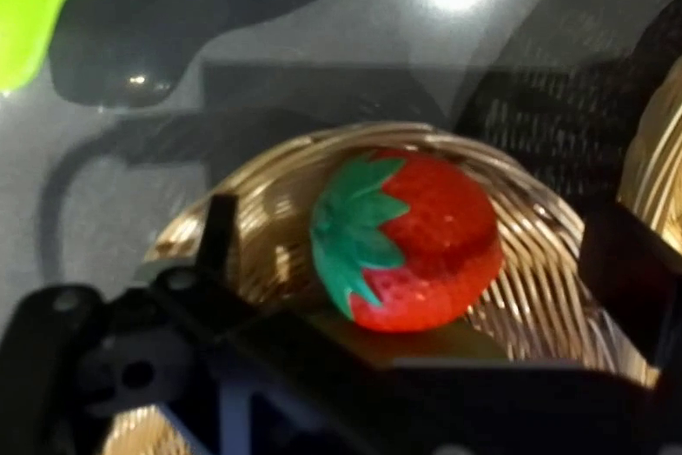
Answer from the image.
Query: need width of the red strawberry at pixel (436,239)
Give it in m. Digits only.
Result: 0.045
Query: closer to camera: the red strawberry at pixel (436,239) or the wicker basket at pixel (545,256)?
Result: red strawberry
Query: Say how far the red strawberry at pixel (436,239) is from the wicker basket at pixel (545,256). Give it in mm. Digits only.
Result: 57
